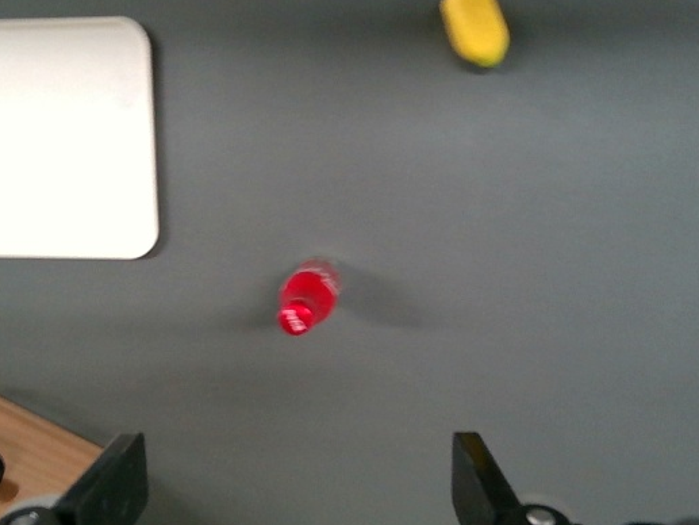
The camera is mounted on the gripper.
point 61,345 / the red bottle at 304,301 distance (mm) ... 384
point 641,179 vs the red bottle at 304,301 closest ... red bottle at 304,301
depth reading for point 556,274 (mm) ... 595
